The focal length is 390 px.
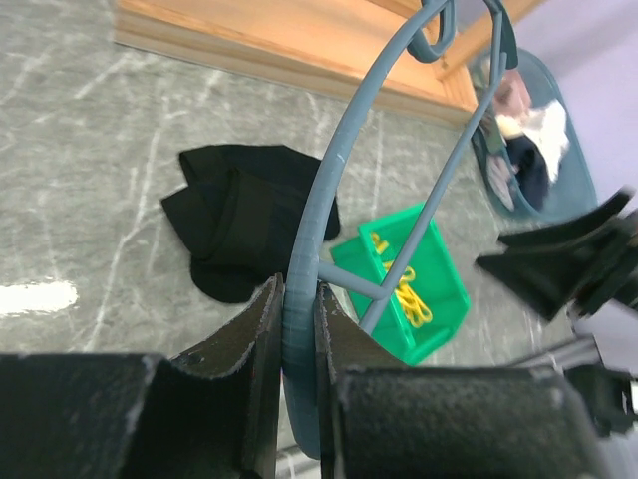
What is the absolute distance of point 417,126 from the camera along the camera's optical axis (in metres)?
0.659

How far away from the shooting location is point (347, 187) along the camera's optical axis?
53.4cm

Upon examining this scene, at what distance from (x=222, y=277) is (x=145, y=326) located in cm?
8.2

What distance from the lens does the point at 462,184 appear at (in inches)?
26.87

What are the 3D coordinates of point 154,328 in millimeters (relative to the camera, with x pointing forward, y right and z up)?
(357, -150, -80)

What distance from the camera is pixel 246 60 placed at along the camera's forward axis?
1.538 feet

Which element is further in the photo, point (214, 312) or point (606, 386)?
point (606, 386)

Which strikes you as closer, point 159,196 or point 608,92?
point 159,196

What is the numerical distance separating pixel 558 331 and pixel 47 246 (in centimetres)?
80.0

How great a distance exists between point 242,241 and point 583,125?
0.772m

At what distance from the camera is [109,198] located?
1.208 ft

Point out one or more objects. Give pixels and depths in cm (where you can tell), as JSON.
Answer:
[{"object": "bare grey-blue hanger", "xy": [339, 170]}, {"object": "black underwear", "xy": [245, 215], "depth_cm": 35.5}]

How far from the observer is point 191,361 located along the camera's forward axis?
0.241 feet

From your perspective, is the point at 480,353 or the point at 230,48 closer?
the point at 230,48

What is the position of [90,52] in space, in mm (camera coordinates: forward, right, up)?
(397, -234, 195)

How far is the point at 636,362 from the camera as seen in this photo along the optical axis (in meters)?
0.713

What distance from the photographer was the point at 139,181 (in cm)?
38.7

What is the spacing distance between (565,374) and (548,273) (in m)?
0.304
